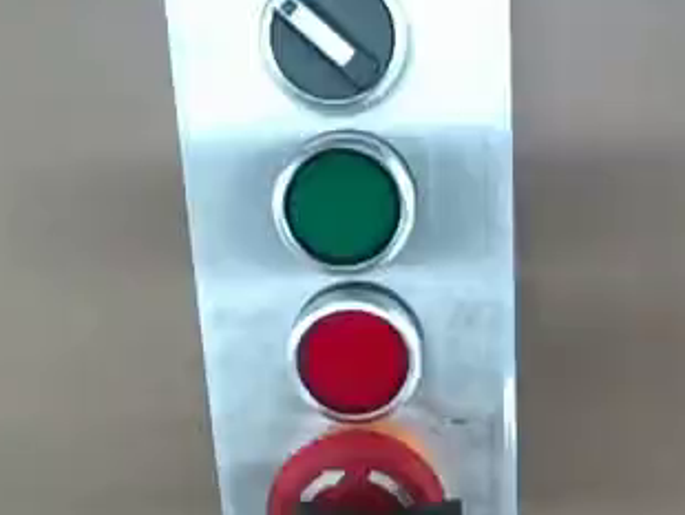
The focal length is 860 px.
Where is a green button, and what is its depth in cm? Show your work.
Position in the image: (343, 206)
Opposite edges: (283, 207), (401, 207)
Apparent span = 401 - 283 = 118 px
Actual span ≈ 2.4 cm
Depth = focal length · actual span / apparent span = 860 · 2.4 / 118 = 17.5 cm
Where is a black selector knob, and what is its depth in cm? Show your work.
Position in the image: (332, 40)
Opposite edges: (274, 62), (393, 14)
Apparent span = √((393 - 274)² + (62 - 14)²) = 128 px
Actual span ≈ 2.5 cm
Depth = focal length · actual span / apparent span = 860 · 2.5 / 128 = 16.8 cm
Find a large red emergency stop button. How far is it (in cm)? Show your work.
Position in the image: (372, 471)
Opposite edges: (271, 494), (423, 458)
Apparent span = √((423 - 271)² + (494 - 458)²) = 156 px
Actual span ≈ 3.2 cm
Depth = focal length · actual span / apparent span = 860 · 3.2 / 156 = 17.6 cm
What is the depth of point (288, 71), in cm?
16.6
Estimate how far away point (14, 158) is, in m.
0.250
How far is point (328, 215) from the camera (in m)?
0.174
